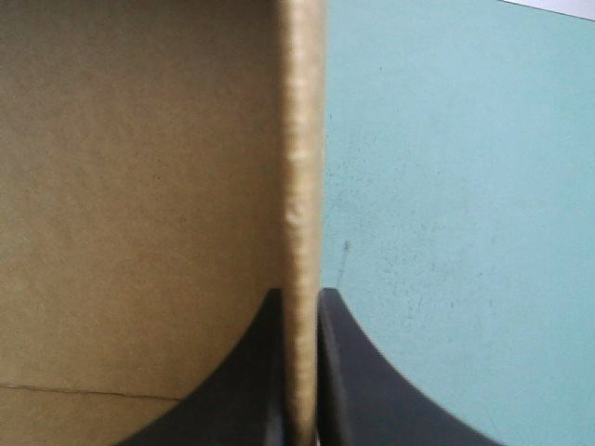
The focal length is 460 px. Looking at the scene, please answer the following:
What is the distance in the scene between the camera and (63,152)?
16.7cm

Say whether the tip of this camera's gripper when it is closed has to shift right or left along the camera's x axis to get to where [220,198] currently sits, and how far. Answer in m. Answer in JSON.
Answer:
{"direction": "left", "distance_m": 0.029}

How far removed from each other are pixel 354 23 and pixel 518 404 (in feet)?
1.42

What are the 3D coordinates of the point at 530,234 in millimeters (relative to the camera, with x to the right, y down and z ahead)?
(237, 34, 469)

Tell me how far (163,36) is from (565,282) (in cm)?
45.0

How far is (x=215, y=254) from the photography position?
17.1cm

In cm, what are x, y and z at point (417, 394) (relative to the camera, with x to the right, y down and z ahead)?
(1.9, 3.1, 7.4)

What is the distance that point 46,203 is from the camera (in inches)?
6.78

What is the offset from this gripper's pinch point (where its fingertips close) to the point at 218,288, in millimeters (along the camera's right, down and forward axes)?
(-31, 1, 51)

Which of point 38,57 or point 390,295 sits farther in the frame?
point 390,295

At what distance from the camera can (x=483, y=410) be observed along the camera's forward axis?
408 millimetres

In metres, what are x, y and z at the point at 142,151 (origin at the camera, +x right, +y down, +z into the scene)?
(-0.055, -0.018, 0.165)

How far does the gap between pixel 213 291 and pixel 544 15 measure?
58.4 centimetres

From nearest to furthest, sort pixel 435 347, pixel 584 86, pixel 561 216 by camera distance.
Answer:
pixel 435 347
pixel 561 216
pixel 584 86

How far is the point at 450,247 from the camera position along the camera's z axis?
45.7 centimetres

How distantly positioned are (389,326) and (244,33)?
1.103 feet

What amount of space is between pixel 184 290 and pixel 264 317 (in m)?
0.08

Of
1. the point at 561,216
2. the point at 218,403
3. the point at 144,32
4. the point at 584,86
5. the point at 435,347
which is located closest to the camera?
the point at 218,403

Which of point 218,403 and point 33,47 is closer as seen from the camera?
point 218,403

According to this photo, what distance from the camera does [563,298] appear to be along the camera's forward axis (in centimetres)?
44.9

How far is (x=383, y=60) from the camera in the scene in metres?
0.53

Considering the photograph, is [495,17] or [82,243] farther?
[495,17]

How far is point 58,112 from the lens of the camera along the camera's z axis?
0.16m

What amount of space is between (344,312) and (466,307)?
1.231 feet

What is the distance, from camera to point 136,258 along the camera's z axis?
0.17 m

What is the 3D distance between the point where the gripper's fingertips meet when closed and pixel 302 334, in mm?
33

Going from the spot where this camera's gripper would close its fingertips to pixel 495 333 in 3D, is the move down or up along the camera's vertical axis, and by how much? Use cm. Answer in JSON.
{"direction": "down", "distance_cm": 9.1}
